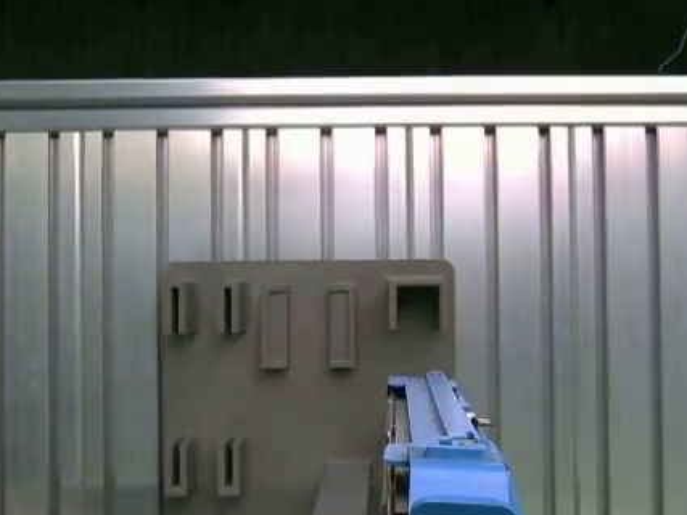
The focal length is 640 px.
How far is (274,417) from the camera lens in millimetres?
452

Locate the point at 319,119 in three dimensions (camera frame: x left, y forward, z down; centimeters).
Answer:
(1.7, 46.8, -9.9)

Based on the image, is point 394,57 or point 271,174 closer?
point 271,174

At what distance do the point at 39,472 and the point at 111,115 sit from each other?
0.864 ft

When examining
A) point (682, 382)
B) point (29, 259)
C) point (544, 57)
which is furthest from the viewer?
point (544, 57)

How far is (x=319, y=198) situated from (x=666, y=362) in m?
0.280

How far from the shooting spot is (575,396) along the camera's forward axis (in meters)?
0.445

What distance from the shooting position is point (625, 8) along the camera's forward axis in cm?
124.5

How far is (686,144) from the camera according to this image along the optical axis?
1.467 feet

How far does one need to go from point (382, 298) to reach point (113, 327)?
19.5 cm

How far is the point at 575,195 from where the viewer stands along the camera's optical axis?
453 mm

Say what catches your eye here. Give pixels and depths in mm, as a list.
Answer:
- disk (448, 514): 103 mm

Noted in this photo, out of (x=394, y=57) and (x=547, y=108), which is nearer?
(x=547, y=108)

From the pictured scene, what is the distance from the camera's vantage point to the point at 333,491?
1.242 ft

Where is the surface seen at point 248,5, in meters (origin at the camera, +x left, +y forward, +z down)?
(0.187, 1.306, -0.503)

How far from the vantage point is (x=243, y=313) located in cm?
45.2

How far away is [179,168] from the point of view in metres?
0.475

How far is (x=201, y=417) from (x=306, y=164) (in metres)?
0.195
